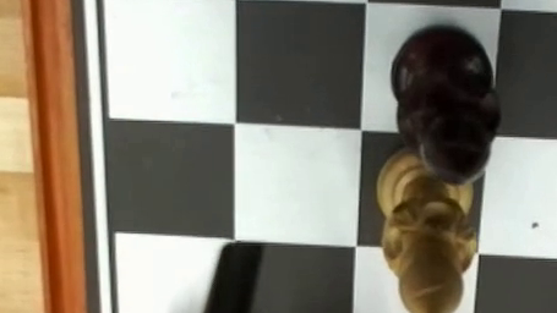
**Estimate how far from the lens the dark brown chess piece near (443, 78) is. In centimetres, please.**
22.1

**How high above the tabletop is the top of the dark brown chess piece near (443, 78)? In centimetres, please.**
10.2

